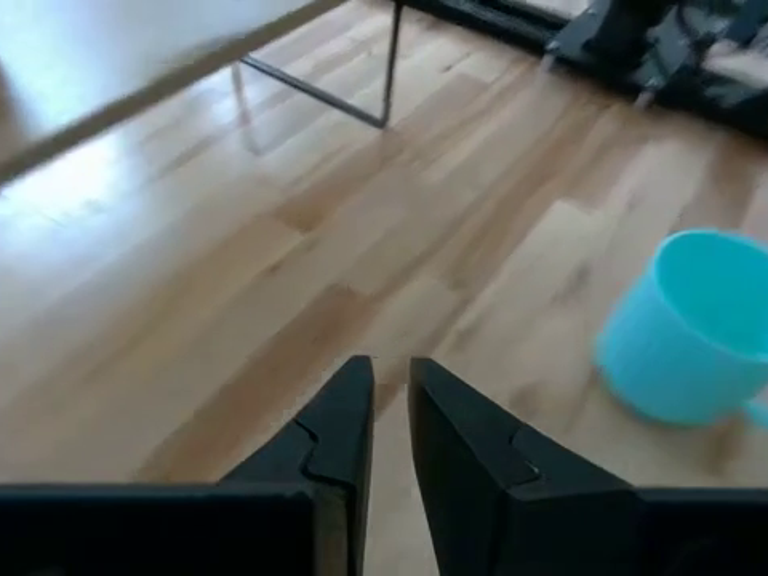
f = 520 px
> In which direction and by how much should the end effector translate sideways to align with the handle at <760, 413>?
right 22.9 cm
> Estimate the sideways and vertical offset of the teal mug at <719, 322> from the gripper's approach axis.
right 21.7 cm; down 7.0 cm
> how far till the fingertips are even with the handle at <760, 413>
16.2 cm
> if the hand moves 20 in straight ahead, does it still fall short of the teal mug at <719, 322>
nope
